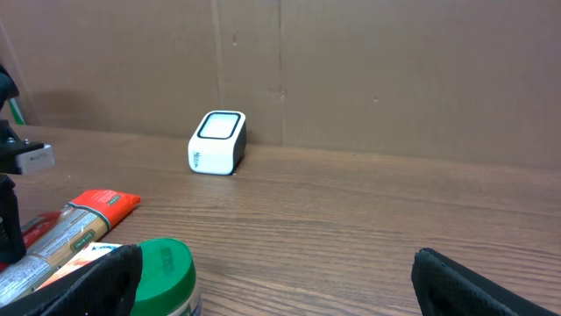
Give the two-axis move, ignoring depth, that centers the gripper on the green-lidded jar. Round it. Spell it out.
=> left: three inches, then down: four inches
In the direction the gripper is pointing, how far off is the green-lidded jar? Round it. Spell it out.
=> three inches
